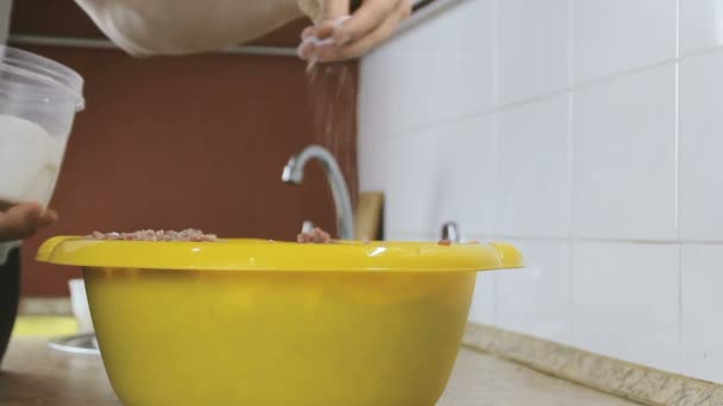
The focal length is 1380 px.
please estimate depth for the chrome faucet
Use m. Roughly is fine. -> Maybe 2.1 m.
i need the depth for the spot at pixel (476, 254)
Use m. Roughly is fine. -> Around 1.2 m.
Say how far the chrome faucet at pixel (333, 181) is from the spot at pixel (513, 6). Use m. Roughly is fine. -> It's about 0.5 m.
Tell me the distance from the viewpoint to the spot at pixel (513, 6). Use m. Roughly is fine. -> It's about 1.7 m away.
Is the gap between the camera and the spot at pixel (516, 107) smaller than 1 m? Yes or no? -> No
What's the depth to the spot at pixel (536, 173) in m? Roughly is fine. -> Looks like 1.7 m.
